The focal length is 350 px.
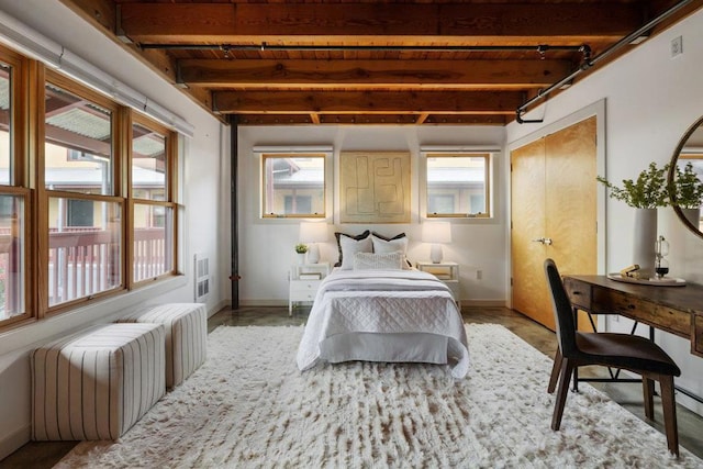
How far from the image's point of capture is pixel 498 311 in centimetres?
465

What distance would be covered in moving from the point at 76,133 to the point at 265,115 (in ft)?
9.03

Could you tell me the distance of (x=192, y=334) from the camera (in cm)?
266

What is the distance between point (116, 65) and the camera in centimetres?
266

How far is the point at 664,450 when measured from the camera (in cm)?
175

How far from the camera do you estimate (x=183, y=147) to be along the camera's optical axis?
372 cm

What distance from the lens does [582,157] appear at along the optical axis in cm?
331

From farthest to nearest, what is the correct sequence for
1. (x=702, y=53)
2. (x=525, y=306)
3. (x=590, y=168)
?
(x=525, y=306), (x=590, y=168), (x=702, y=53)

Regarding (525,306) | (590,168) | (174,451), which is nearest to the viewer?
(174,451)

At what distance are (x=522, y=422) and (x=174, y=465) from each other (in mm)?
1864

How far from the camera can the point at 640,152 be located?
8.66 ft

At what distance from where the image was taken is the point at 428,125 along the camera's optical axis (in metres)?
4.94

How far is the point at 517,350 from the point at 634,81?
2.38 metres

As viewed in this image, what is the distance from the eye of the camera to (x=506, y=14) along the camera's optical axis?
2619mm

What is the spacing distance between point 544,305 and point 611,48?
262 centimetres

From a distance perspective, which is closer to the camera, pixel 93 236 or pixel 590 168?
pixel 93 236

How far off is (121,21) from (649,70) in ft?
12.8

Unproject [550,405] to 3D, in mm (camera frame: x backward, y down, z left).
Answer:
(-2178, 1075, -1251)

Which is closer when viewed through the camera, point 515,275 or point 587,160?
point 587,160

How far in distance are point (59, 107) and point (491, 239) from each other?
4791mm

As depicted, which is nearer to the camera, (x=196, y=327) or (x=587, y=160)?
(x=196, y=327)

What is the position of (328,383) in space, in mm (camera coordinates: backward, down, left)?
(-2488, 1071, 161)

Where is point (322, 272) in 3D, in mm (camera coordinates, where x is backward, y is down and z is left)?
(-4594, 509, 385)
